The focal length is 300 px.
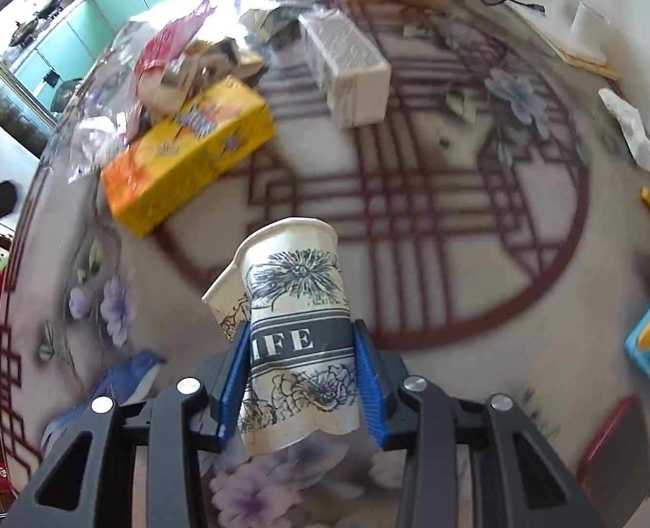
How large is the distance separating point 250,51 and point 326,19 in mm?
91

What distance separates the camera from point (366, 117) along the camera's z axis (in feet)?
0.660

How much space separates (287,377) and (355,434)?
0.086 metres

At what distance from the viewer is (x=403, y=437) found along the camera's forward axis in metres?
0.066

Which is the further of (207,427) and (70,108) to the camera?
(70,108)

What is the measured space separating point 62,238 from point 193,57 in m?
0.214

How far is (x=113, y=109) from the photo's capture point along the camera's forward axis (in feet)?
0.859

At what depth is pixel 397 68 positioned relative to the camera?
0.231m

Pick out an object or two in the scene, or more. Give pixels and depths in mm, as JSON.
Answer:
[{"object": "crumpled floral paper cup", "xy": [294, 332], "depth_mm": 99}, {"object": "yellow box", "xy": [188, 153], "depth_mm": 171}]

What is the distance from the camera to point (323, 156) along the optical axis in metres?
0.204

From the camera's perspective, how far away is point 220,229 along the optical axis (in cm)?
19.4

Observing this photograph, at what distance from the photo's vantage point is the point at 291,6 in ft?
0.804

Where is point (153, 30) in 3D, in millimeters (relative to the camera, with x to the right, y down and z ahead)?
(-288, -404, 330)

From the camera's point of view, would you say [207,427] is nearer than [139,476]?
Yes

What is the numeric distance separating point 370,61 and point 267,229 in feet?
0.463

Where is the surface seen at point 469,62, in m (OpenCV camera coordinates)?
(0.154, -0.204, 0.230)

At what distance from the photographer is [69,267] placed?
19.9cm

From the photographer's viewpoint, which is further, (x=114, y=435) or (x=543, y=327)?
(x=543, y=327)
